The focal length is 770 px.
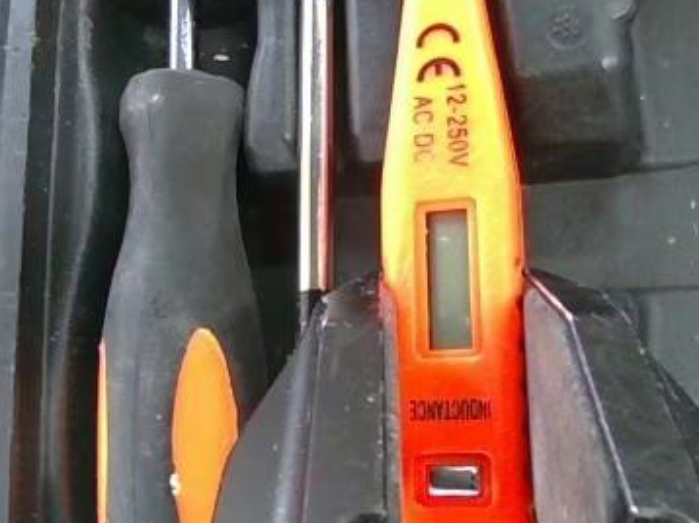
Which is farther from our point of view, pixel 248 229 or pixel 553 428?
pixel 248 229

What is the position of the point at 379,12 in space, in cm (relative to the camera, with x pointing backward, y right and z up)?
(-11.2, 0.4, 3.6)

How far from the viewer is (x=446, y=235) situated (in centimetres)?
9.3

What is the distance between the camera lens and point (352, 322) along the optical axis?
84 mm

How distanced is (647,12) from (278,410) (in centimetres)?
8.8

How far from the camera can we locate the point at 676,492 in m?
0.06

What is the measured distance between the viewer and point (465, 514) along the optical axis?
88 mm

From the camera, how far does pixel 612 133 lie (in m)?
0.10

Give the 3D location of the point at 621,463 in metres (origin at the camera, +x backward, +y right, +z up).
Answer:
(-0.062, 0.022, -0.017)

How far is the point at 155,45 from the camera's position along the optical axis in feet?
0.42

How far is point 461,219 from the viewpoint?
0.303 feet

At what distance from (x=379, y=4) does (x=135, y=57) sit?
0.138 ft

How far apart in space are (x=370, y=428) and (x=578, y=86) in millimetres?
59

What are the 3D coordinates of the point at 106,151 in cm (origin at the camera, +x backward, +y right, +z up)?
(-11.9, -3.7, 1.7)

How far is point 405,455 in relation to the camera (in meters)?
0.09

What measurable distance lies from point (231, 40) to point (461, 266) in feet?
0.19

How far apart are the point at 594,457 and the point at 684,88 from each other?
0.239ft

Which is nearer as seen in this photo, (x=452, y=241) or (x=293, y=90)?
(x=452, y=241)

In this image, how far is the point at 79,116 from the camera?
0.12 metres

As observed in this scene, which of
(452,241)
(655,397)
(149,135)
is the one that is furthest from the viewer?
(149,135)

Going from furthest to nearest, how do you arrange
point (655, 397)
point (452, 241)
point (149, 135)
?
1. point (149, 135)
2. point (452, 241)
3. point (655, 397)

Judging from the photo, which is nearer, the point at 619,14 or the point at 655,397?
the point at 655,397

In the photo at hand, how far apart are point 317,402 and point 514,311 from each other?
0.03 metres
